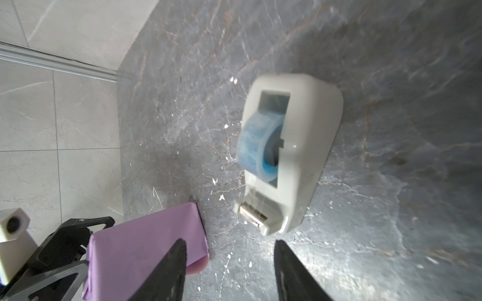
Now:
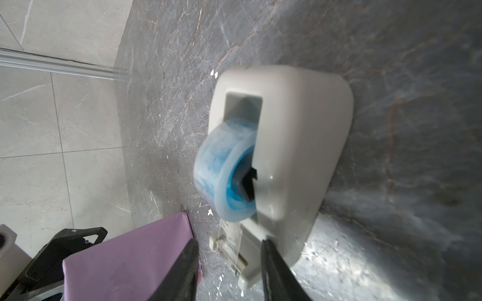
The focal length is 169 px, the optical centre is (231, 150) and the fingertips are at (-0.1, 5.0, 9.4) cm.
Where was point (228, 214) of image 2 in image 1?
[263, 174]
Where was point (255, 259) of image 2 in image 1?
[273, 215]
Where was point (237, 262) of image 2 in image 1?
[259, 219]
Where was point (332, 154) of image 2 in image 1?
[329, 136]
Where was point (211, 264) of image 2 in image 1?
[220, 245]
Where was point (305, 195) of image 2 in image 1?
[312, 163]
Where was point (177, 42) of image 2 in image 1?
[198, 53]
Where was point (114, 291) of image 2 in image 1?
[136, 265]
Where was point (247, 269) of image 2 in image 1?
[268, 221]
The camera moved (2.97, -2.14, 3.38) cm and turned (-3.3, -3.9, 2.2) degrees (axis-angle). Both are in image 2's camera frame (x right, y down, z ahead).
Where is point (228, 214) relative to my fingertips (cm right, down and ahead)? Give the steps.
Same point in image 1: (263, 174)
Lens distortion: small
Without the rotation = (263, 174) rotated by (3.3, 3.9, -2.2) degrees = (276, 163)
Disparity in y = 163 − 214 = -51 px
Pixels from centre = 163 − 150 = 13 px
Depth = (focal length × move down − pixels from centre × move ahead) ÷ disparity = (169 × (-2.14) − 13 × 3.38) ÷ (-51) = (-361.66 − 43.94) ÷ (-51) = -405.6 ÷ (-51) = 8.0 cm
Right of the camera ≈ -0.1 cm
Down from the camera ≈ 2.8 cm
Offset = (right, down, depth) − fingertips = (-0.1, 2.8, 8.0) − (-0.1, 5.0, 9.4) = (0.0, -2.2, -1.4) cm
Between the fingers? no
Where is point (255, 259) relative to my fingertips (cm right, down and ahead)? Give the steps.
Same point in image 1: (273, 215)
Lens distortion: small
Without the rotation = (273, 215) rotated by (3.3, 3.9, -2.2) degrees = (287, 203)
Disparity in y = 203 − 259 = -56 px
Pixels from centre = 203 − 150 = 53 px
Depth = (focal length × move down − pixels from centre × move ahead) ÷ disparity = (169 × (-2.14) − 53 × 3.38) ÷ (-56) = (-361.66 − 179.14) ÷ (-56) = -540.8 ÷ (-56) = 9.7 cm
Right of the camera ≈ 1.4 cm
Down from the camera ≈ 5.8 cm
Offset = (right, down, depth) − fingertips = (1.4, 5.8, 9.7) − (-0.1, 5.0, 9.4) = (1.5, 0.8, 0.3) cm
Between the fingers? yes
